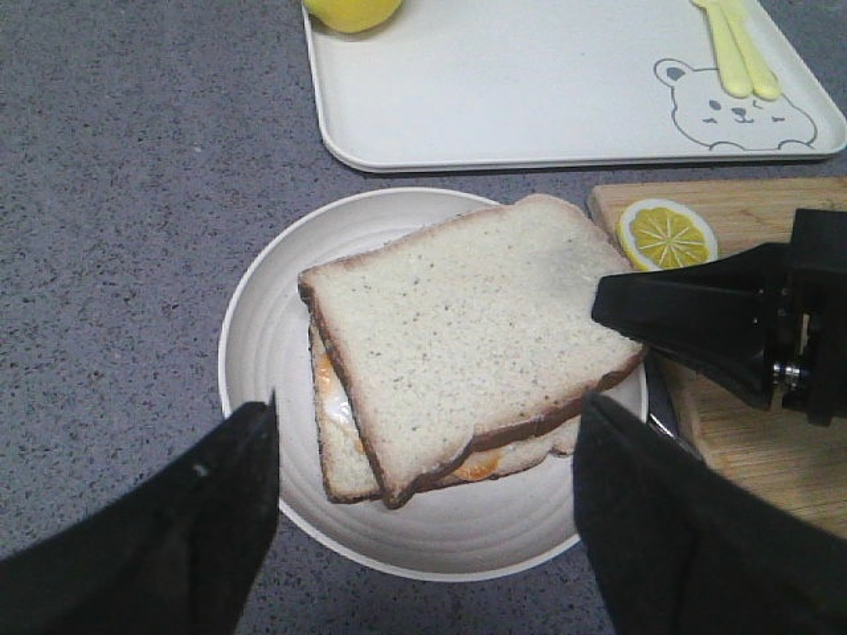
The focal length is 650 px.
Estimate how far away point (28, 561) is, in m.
0.067
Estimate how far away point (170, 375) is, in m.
0.304
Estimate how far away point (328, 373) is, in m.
0.289
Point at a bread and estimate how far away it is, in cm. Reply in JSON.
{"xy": [459, 334], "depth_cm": 28.5}
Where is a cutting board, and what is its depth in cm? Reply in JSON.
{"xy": [784, 459], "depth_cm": 31.3}
